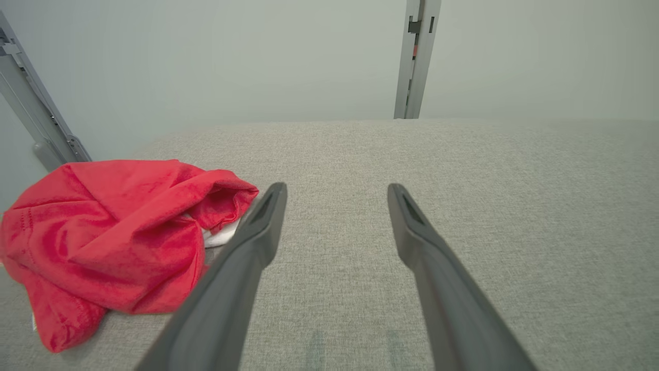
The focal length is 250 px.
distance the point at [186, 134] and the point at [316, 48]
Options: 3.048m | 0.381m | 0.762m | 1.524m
0.381m
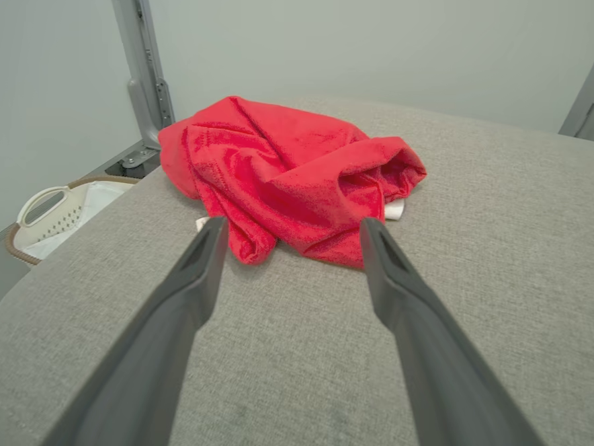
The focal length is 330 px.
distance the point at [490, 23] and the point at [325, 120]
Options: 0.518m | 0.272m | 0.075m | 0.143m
0.518m
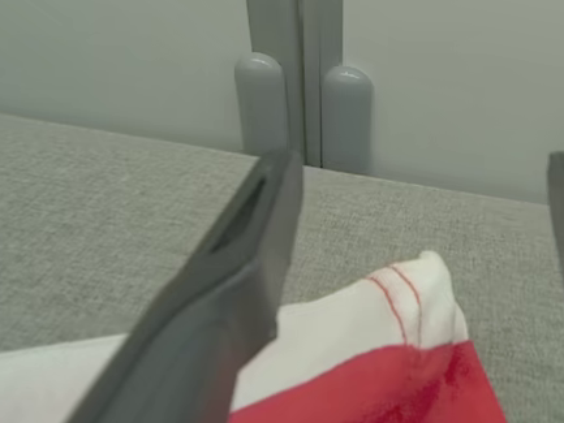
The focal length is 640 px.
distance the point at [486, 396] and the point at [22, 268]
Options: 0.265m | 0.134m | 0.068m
0.134m
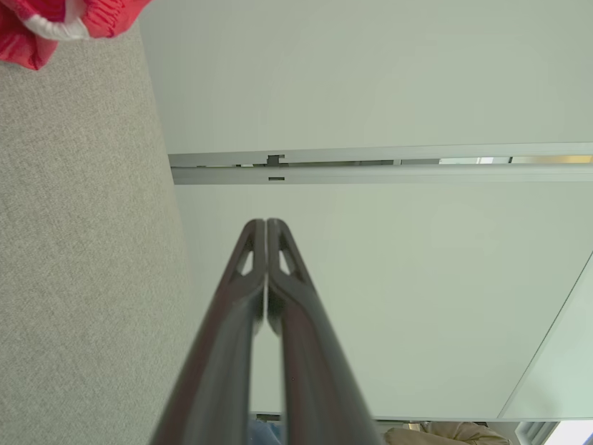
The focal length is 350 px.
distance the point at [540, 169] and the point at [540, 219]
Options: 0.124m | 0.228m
0.124m
